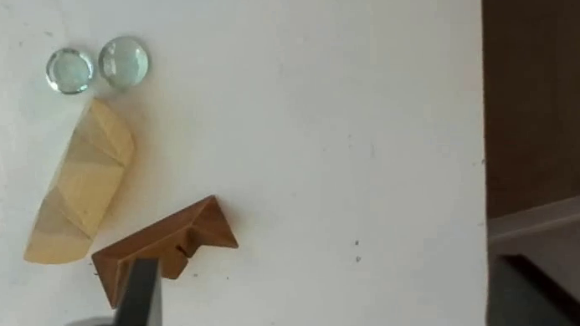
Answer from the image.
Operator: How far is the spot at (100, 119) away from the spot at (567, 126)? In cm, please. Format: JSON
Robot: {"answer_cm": 158.2}
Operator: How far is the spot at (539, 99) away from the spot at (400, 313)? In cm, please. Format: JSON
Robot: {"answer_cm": 137.4}
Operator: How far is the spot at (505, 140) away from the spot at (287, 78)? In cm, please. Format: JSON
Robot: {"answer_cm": 141.7}
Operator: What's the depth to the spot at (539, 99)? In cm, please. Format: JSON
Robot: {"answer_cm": 157.5}
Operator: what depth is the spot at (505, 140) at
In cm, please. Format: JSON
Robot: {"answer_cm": 159.2}
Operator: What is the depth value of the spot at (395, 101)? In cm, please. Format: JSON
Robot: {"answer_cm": 29.2}
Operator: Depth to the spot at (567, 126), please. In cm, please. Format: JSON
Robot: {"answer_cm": 162.6}
